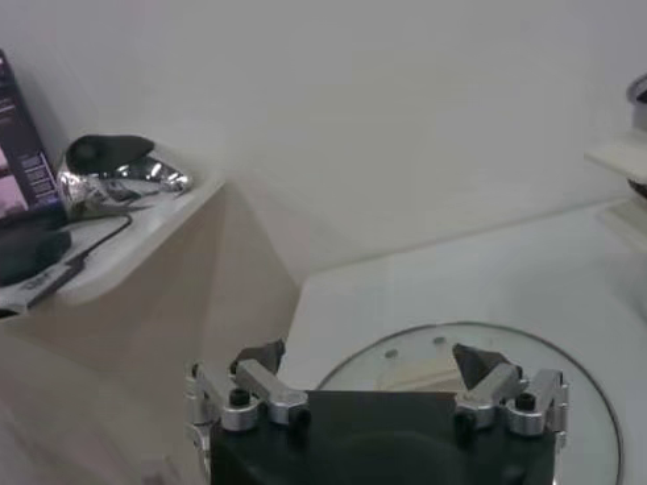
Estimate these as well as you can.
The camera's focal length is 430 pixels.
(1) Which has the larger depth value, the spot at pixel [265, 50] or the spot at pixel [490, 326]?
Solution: spot at pixel [265, 50]
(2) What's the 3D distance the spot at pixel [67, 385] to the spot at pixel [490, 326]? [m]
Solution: 0.833
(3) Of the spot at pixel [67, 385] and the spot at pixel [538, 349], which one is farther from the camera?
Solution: spot at pixel [67, 385]
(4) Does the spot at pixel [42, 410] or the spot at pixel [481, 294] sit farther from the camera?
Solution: spot at pixel [42, 410]
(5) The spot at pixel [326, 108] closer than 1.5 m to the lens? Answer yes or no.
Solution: yes
